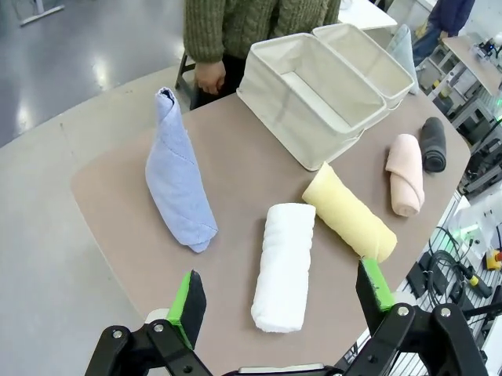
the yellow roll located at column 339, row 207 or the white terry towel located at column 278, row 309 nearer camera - the white terry towel
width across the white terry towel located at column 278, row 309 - 79 millimeters
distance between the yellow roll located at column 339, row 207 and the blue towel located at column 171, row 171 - 307 millimeters
